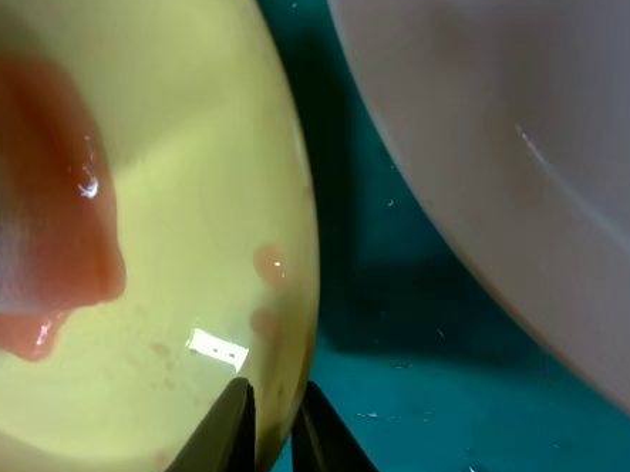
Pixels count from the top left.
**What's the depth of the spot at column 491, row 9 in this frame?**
About 70 mm

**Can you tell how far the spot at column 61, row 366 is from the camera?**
About 128 mm

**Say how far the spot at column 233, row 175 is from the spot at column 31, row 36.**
About 57 mm

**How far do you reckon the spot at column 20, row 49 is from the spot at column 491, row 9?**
About 99 mm

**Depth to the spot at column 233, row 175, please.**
About 97 mm

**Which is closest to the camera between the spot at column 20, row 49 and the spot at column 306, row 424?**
The spot at column 306, row 424

